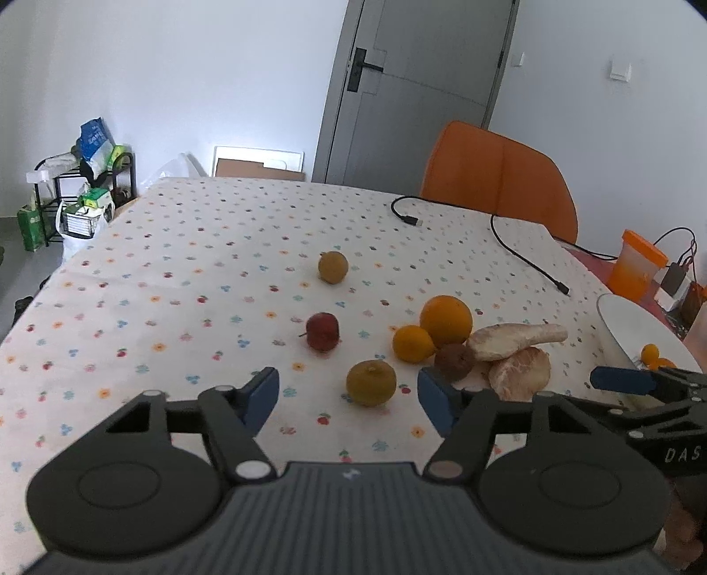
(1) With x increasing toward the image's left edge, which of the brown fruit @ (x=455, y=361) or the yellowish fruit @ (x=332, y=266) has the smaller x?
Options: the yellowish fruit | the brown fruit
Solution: the brown fruit
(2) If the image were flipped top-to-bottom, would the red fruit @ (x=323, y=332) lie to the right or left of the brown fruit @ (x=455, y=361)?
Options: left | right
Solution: left
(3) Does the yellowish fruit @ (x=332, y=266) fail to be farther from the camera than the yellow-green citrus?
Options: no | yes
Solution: no
